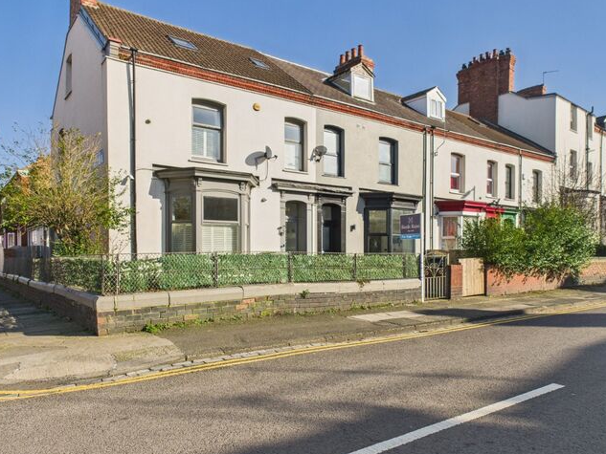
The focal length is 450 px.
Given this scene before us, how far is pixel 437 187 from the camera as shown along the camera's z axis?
21457mm

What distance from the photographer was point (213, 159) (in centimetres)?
1546

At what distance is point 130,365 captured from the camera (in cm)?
683

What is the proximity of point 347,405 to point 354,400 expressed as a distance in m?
0.19

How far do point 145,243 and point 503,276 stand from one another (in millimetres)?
12424

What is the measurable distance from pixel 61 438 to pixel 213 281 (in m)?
6.27

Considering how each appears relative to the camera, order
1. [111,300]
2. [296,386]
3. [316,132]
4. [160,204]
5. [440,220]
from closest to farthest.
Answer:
1. [296,386]
2. [111,300]
3. [160,204]
4. [316,132]
5. [440,220]

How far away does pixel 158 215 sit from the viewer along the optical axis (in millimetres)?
14176

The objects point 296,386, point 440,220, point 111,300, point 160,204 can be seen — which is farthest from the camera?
point 440,220

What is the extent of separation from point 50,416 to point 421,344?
19.7 feet

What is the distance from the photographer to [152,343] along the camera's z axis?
8122 mm

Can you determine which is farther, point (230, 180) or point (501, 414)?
point (230, 180)

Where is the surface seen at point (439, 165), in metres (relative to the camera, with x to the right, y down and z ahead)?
(6.55, -2.90, 21.63)

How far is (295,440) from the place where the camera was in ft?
13.3

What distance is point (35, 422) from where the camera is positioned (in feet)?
15.5

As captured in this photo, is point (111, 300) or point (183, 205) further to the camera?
point (183, 205)

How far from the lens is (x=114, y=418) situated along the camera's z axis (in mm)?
4786

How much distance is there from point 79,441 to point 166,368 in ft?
8.54

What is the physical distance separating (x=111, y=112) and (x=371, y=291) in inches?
358

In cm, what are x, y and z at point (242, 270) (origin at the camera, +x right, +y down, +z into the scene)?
(-144, 105, 1099)

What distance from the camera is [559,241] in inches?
706

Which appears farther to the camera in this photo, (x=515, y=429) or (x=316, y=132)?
(x=316, y=132)

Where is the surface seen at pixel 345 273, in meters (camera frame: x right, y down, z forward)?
(1.18, 1.31, 12.49)
